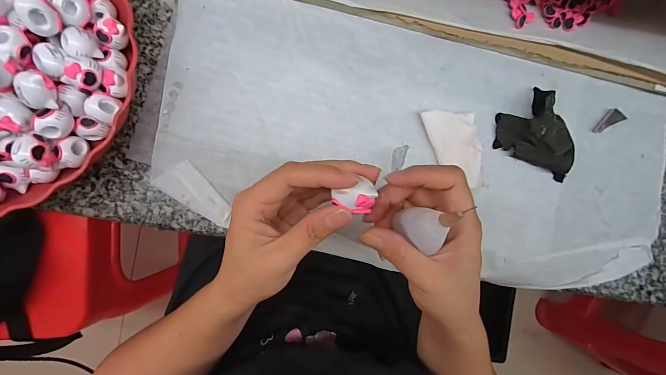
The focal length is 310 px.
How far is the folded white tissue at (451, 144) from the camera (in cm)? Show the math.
Opposite edges: (454, 112), (469, 187)
True span ≈ 7.4 cm
Span in the image = √((469 − 454)² + (187 − 112)²) = 76 px
Depth = focal length × true span / span in the image = 310 × 7.4 / 76 = 30.2 cm
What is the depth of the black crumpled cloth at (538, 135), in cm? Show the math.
Opposite edges: (554, 91), (555, 180)
True span ≈ 8.7 cm
Span in the image = √((555 − 554)² + (180 − 91)²) = 89 px
Depth = focal length × true span / span in the image = 310 × 8.7 / 89 = 30.3 cm
